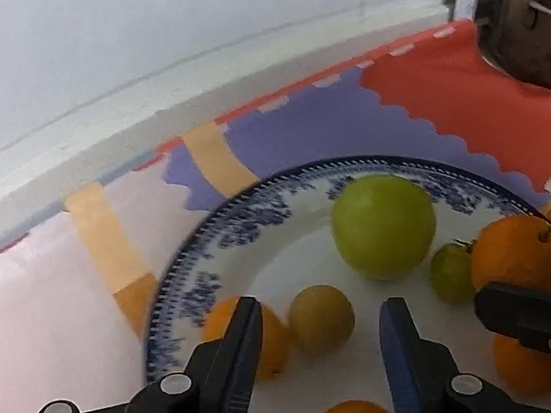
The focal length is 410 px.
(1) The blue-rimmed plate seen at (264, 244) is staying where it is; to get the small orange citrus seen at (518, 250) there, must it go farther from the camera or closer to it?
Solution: farther
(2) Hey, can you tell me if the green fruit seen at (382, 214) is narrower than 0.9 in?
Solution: No
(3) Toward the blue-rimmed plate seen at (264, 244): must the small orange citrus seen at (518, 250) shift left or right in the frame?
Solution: left
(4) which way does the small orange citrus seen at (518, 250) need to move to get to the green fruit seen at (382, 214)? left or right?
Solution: left
